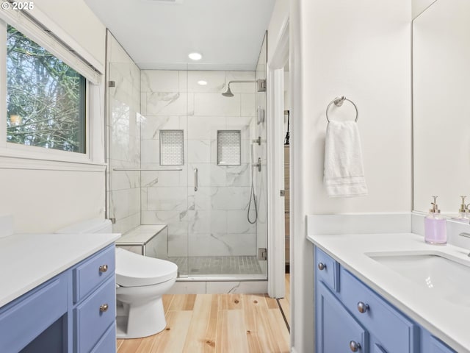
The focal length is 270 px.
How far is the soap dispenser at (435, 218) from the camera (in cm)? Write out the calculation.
Opposite edges: (434, 195), (435, 244)
True size ≈ 21.5 cm
Size in the image = √((435 - 434)² + (244 - 195)²) = 49 px
Depth = focal length · true size / size in the image = 270 · 21.5 / 49 = 118.5 cm
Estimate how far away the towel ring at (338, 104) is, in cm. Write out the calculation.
Opposite edges: (325, 110), (358, 110)
True size ≈ 17.4 cm
Size in the image = 358 - 325 = 33 px
Depth = focal length · true size / size in the image = 270 · 17.4 / 33 = 142.4 cm
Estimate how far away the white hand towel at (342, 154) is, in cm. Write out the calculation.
Opposite edges: (336, 120), (347, 197)
True size ≈ 38.9 cm
Size in the image = √((347 - 336)² + (197 - 120)²) = 78 px
Depth = focal length · true size / size in the image = 270 · 38.9 / 78 = 134.7 cm
